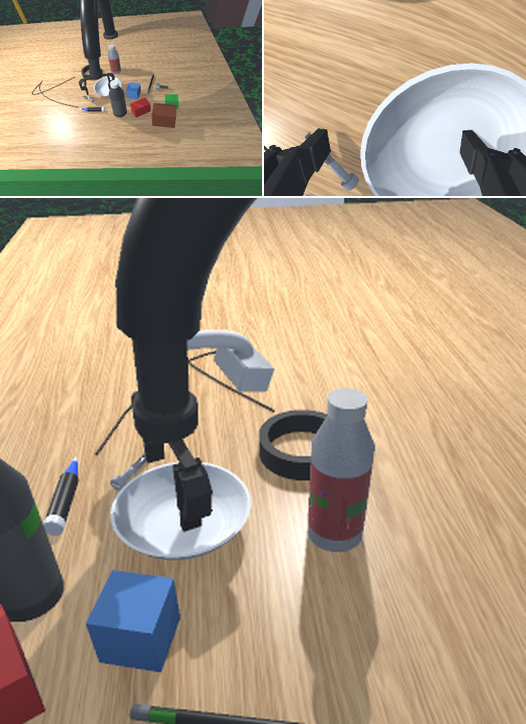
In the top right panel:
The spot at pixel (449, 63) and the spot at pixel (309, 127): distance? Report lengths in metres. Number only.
0.118
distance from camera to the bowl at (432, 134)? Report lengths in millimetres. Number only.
132
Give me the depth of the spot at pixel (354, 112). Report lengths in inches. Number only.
5.5
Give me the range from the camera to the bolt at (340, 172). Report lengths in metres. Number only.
0.146
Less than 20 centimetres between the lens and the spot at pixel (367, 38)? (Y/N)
Y
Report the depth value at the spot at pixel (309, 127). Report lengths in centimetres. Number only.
15.0
